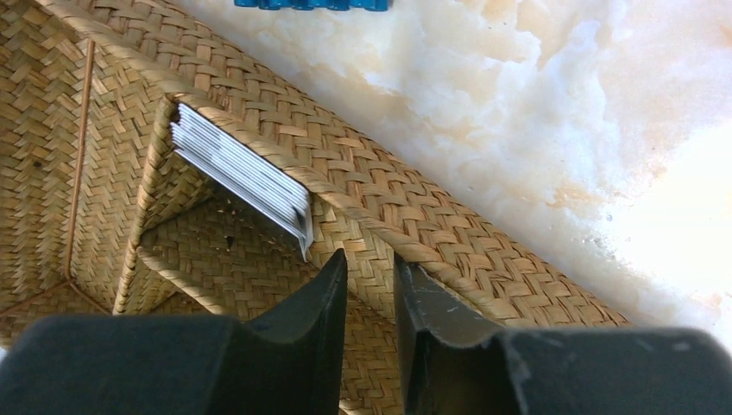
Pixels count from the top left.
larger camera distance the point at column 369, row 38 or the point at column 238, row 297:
The point at column 238, row 297.
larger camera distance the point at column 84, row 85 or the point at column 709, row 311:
The point at column 84, row 85.
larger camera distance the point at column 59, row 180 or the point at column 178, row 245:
The point at column 59, row 180.
